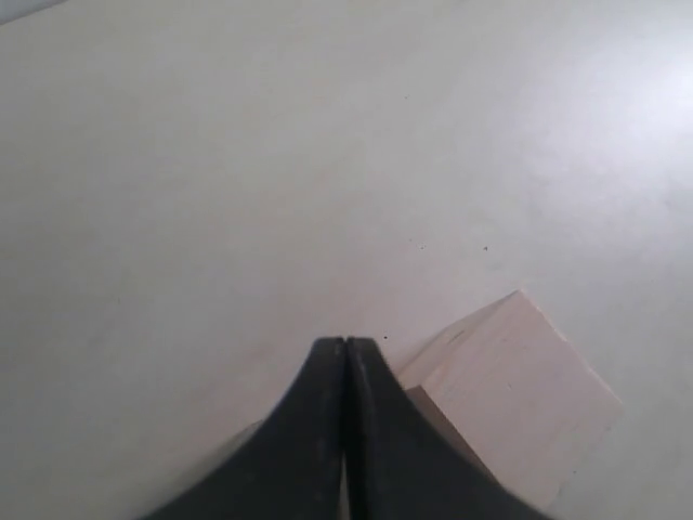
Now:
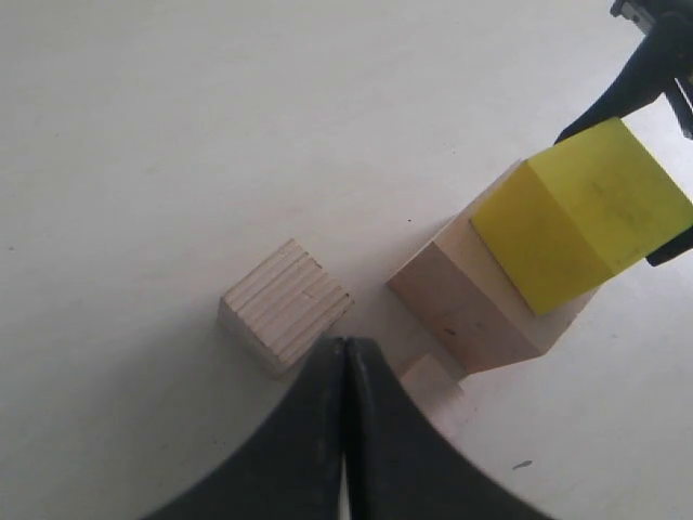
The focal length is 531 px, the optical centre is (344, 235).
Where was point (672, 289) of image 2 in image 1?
[660, 359]
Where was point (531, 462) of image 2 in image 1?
out of view
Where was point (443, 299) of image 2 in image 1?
hidden
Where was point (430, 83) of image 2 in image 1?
[388, 174]
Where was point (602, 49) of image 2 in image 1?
[558, 101]
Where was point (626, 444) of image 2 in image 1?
out of view
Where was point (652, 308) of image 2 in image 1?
[643, 384]
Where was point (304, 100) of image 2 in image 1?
[257, 220]
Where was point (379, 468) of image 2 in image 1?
on the gripper
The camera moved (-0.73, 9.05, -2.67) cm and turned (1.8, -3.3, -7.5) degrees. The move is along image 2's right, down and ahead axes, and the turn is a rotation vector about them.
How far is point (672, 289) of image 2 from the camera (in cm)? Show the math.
Match in image 1: (660, 359)
Lens distortion: small
Corrected for the turn = (660, 359) rotated by (-1.8, 3.3, 7.5) degrees = (685, 426)
Disparity in y = 426 - 289 = 137 px
Pixels from centre = 426 - 235 = 191 px
Depth = (focal length × move down - pixels from centre × move ahead) / disparity = (531 × 9.05 - 191 × (-2.67)) / 137 = (4805.55 - (-509.97)) / 137 = 5315.52 / 137 = 38.8 cm
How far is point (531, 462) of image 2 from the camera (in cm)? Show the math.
Match in image 1: out of view, so can't triangulate
Depth ≈ 32.2 cm
